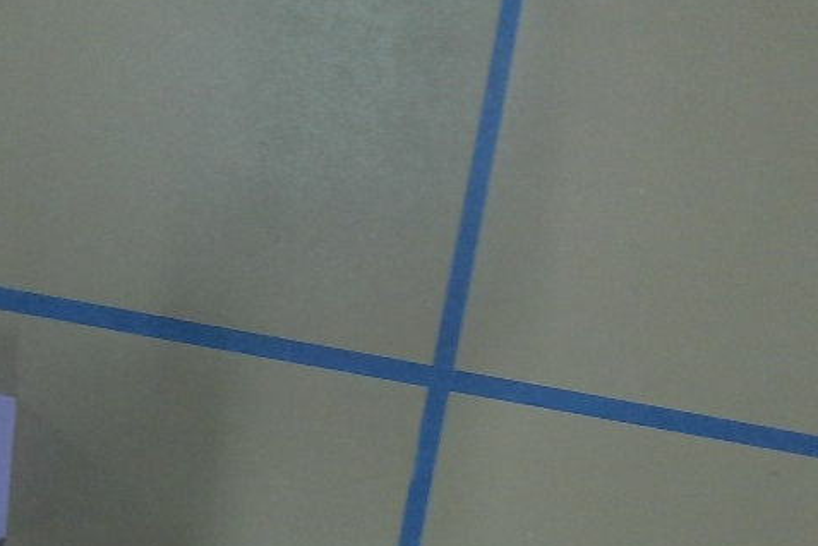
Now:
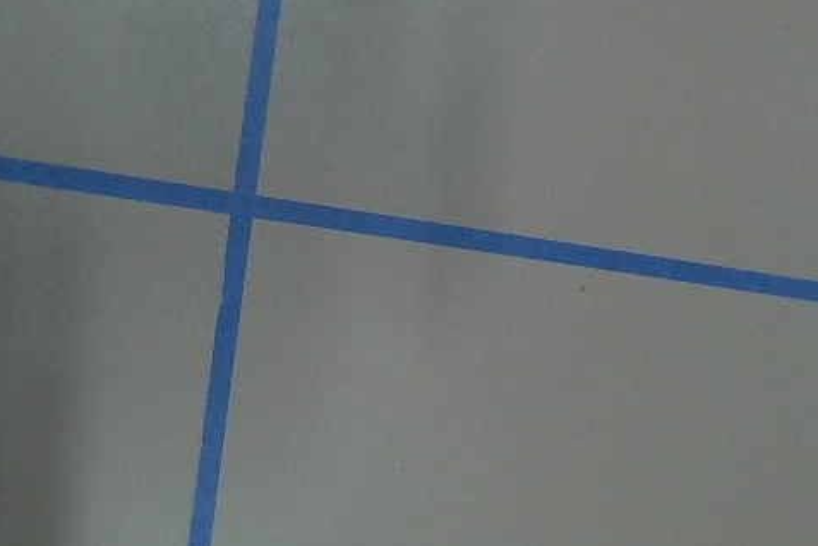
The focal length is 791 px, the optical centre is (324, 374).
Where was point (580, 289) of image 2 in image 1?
[773, 472]
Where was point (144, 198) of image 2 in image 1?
[348, 369]
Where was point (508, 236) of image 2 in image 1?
[700, 416]
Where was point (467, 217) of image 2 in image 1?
[659, 396]
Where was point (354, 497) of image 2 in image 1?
out of view
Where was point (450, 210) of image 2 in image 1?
[642, 389]
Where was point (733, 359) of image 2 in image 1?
out of view
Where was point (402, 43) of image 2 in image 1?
[596, 229]
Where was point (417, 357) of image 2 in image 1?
[608, 536]
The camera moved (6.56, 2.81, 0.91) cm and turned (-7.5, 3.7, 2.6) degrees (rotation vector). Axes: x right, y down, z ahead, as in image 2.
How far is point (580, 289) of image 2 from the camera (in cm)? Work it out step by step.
Match in image 1: (773, 472)
Lens distortion: small
With the camera's turn undone = (773, 472) rotated by (7.5, -3.7, -2.6) degrees = (707, 348)
Disparity in x = 707 − 580 = 127 px
Pixels from centre = 707 − 324 = 383 px
Depth = (focal length × move right − pixels from centre × move ahead) ÷ disparity = (791 × 6.56 − 383 × 0.91) ÷ 127 = (5188.96 − 348.53) ÷ 127 = 4840.43 ÷ 127 = 38.1 cm
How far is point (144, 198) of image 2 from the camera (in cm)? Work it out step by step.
Match in image 1: (348, 369)
Lens distortion: small
With the camera's turn undone = (348, 369) rotated by (7.5, -3.7, -2.6) degrees = (294, 265)
Disparity in x = 294 − 144 = 150 px
Pixels from centre = 294 − 324 = -30 px
Depth = (focal length × move right − pixels from centre × move ahead) ÷ disparity = (791 × 6.56 − (-30) × 0.91) ÷ 150 = (5188.96 − (-27.3)) ÷ 150 = 5216.26 ÷ 150 = 34.8 cm
